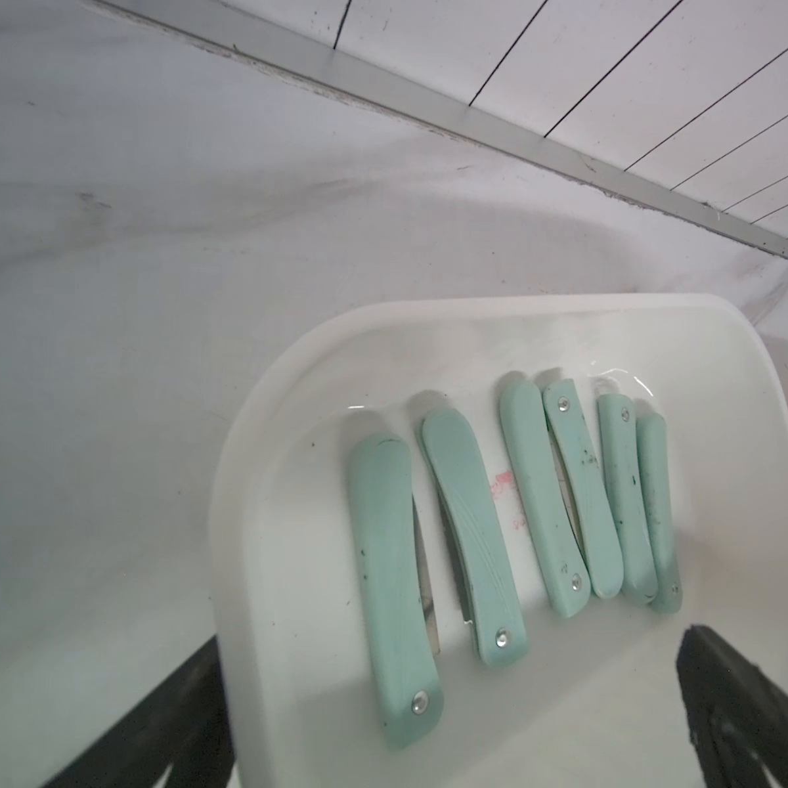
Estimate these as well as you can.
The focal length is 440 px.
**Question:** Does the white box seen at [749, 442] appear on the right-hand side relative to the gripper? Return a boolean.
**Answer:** true

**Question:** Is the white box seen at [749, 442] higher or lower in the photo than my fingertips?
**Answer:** higher

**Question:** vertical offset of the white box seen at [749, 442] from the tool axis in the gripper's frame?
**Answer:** down by 3.8 cm

